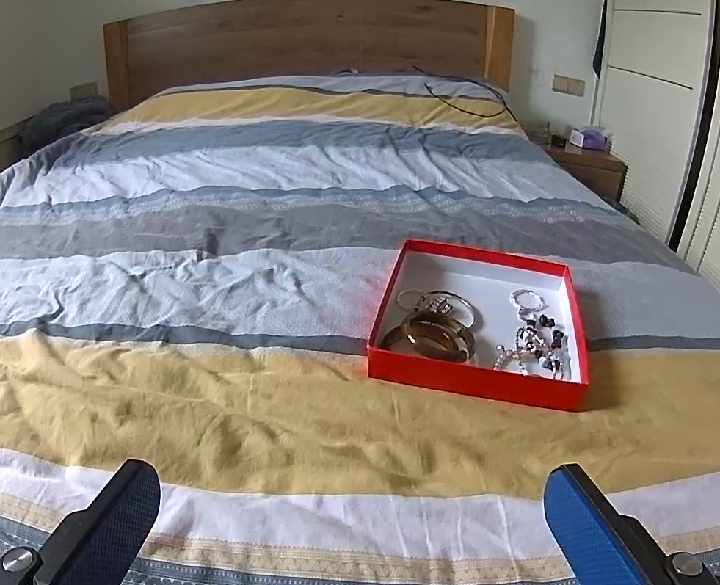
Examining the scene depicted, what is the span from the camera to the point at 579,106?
1931mm

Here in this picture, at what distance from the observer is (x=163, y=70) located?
1.78m

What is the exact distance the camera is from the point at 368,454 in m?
0.34

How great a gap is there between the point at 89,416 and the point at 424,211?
22.69 inches

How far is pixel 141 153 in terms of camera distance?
114.8 centimetres

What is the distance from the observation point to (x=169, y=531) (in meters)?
0.26

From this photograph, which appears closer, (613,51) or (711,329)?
(711,329)

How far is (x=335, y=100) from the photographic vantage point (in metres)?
1.52

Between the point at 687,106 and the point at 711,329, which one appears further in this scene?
the point at 687,106

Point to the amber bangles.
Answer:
(434, 337)

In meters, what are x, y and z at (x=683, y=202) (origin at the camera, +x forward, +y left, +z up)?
(1.329, -1.180, 0.356)

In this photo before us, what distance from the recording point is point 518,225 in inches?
27.54

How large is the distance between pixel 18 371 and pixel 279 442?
0.31 metres

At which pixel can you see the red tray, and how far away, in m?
(478, 381), 0.381 m

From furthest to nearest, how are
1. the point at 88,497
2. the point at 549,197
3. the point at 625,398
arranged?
the point at 549,197
the point at 625,398
the point at 88,497

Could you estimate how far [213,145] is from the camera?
1148mm

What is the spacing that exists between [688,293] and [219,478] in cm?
66.1

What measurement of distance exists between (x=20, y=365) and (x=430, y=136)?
3.919 ft

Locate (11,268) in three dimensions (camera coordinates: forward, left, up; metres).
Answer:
(0.573, 0.561, 0.054)
